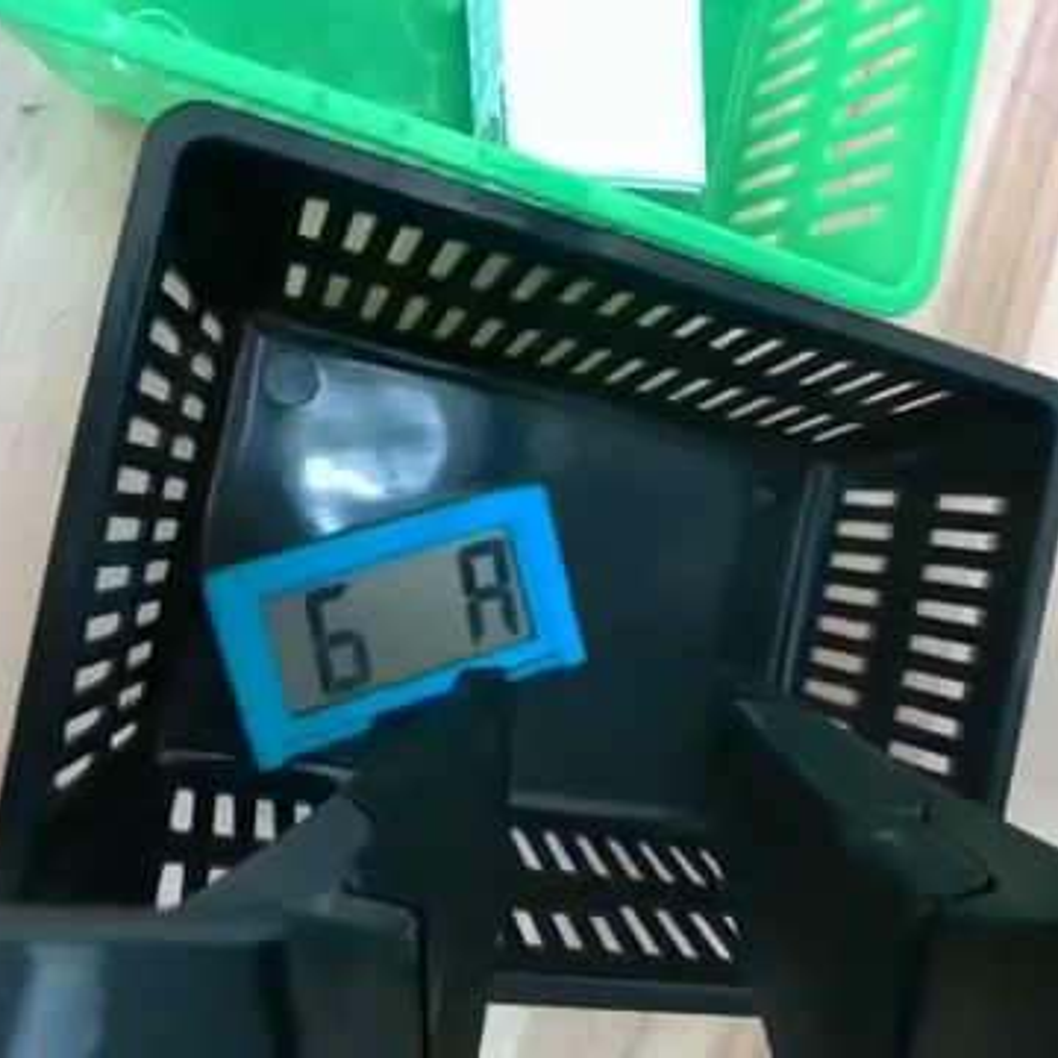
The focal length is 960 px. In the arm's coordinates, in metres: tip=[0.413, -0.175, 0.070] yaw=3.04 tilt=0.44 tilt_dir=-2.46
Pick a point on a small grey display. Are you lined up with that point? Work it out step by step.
Small grey display: at (395, 624)
Where the gripper would land: (466, 627)
Error right in the image ≈ -0.012 m
Error up in the image ≈ 0.002 m
Image right, in the arm's axes = (cos(yaw), sin(yaw)) = (cos(3.04), sin(3.04)) = (-0.995, 0.101)
Image up, in the arm's axes = (-sin(yaw), cos(yaw)) = (-0.101, -0.995)
Move = error right × image right + error up × image up = -0.012 × (-0.995, 0.101) + 0.002 × (-0.101, -0.995) = (0.012, -0.003) m
Goal = tip + move = (0.413, -0.175) + (0.012, -0.003) = (0.425, -0.178) m
Distance to move = √(0.012² + (-0.003)²) = 0.012 m
Lined up (within 0.02 m)? 0.012 < 0.02, so yes
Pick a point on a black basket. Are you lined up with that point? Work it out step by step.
Black basket: at (889, 589)
Where the gripper would land: (466, 627)
Error right in the image ≈ 0.085 m
Error up in the image ≈ 0.006 m
Image right, in the arm's axes = (cos(yaw), sin(yaw)) = (cos(3.04), sin(3.04)) = (-0.995, 0.101)
Image up, in the arm's axes = (-sin(yaw), cos(yaw)) = (-0.101, -0.995)
Move = error right × image right + error up × image up = 0.085 × (-0.995, 0.101) + 0.006 × (-0.101, -0.995) = (-0.085, 0.003) m
Goal = tip + move = (0.413, -0.175) + (-0.085, 0.003) = (0.328, -0.172) m
Distance to move = √((-0.085)² + 0.003²) = 0.085 m
Lined up (within 0.02 m)? 0.085 ≥ 0.02, so no
